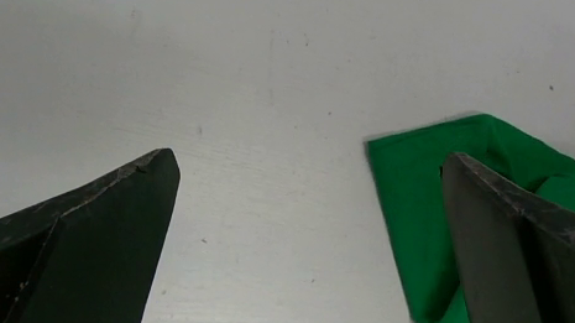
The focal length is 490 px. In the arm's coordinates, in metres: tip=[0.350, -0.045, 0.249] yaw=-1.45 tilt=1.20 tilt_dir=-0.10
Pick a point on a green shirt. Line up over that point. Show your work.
Green shirt: pixel (416, 194)
Going straight down, the gripper lands at: (163, 201)
Error right in the image: about 0.219 m
Error up in the image: about 0.014 m
Image right, in the arm's axes = (cos(yaw), sin(yaw)) = (cos(-1.45), sin(-1.45)) = (0.121, -0.993)
Image up, in the arm's axes = (-sin(yaw), cos(yaw)) = (0.993, 0.121)
Move = error right * image right + error up * image up = 0.219 * (0.121, -0.993) + 0.014 * (0.993, 0.121) = (0.040, -0.216) m
New position = tip + move = (0.350, -0.045) + (0.040, -0.216) = (0.390, -0.261) m
Distance to move = sqrt(0.040^2 + (-0.216)^2) = 0.220 m
Lined up before the move (within 0.02 m)? 0.220 >= 0.02, so no
